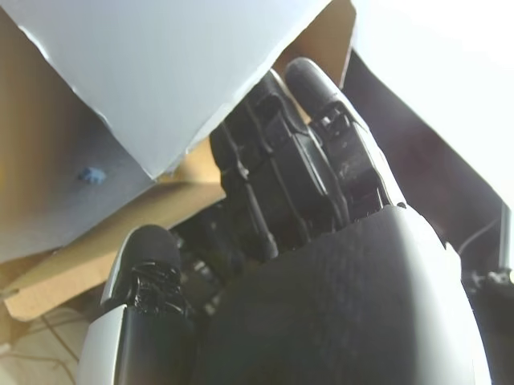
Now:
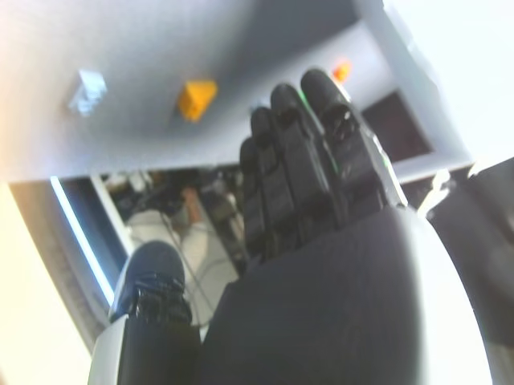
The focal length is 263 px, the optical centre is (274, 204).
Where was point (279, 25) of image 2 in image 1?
[44, 97]
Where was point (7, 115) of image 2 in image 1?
out of view
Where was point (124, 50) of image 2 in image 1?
out of view
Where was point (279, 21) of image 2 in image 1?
[41, 93]
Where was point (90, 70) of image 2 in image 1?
out of view
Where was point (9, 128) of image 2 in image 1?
out of view
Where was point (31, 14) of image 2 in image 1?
out of view
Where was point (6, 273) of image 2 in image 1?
out of view
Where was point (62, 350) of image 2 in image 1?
out of view
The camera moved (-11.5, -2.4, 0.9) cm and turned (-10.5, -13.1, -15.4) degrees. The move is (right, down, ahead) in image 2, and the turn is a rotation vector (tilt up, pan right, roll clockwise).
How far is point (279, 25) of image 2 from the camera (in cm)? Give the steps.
Same point in image 1: (44, 97)
Lens distortion: small
With the camera's turn undone = (44, 97) rotated by (10.5, 13.1, 15.4) degrees = (154, 8)
Parallax in x = 154 - 279 = -125 px
Pixels from centre = 154 - 274 = -120 px
Depth = (focal length · move right - pixels from centre · move ahead) / parallax = (263 · (-11.5) - (-120) · 0.9) / (-125) = (-3024.5 - (-108)) / (-125) = -2916.5 / (-125) = 23.3 cm
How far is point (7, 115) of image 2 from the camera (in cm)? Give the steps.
Same point in image 1: out of view, so can't triangulate
Estimated depth ≈ 18.0 cm
